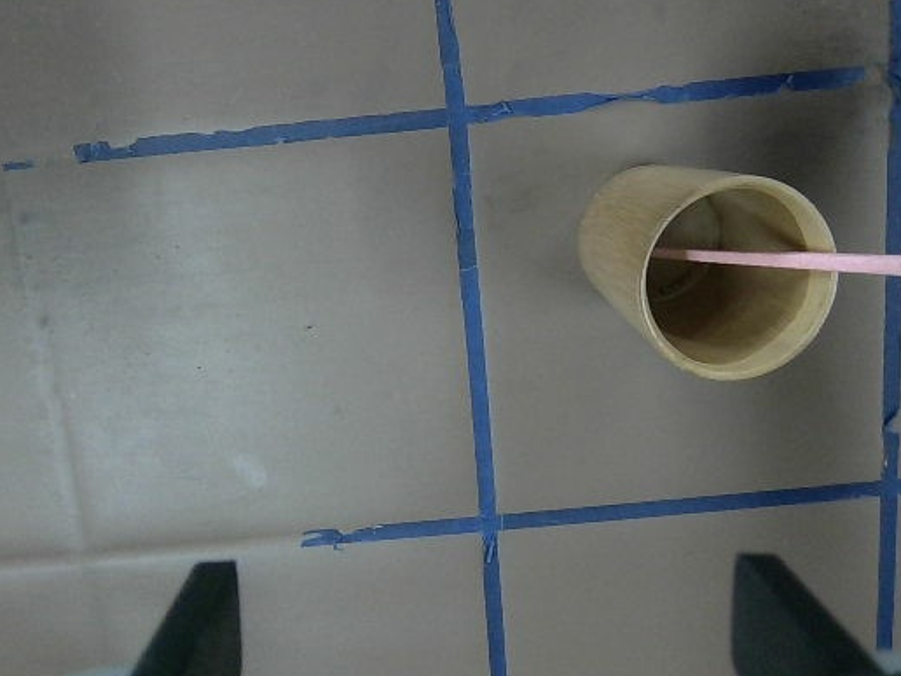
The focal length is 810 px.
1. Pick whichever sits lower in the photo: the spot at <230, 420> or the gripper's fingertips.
In the photo, the gripper's fingertips appear lower than the spot at <230, 420>.
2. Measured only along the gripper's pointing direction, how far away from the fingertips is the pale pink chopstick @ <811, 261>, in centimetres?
Something like 17 cm.
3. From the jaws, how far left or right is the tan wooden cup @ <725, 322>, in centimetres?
Estimate: 13 cm right.
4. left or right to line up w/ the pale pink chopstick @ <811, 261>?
Right.
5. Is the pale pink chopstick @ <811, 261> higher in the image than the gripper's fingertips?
Yes.
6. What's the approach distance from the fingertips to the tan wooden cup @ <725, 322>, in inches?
Approximately 9 in.
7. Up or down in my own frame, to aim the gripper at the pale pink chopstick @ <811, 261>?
Move up.
